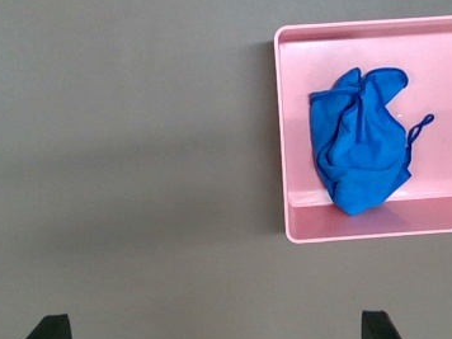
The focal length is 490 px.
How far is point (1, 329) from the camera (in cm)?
68.0
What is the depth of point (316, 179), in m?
0.640
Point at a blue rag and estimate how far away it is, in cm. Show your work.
Location: (363, 147)
Edges: (336, 81), (399, 184)
Apparent size = √((399 - 336)² + (184 - 81)²) = 121 px
Actual size ≈ 15.0 cm
Depth = focal length · actual size / apparent size = 490 · 15.0 / 121 = 60.7 cm
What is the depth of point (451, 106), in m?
0.620
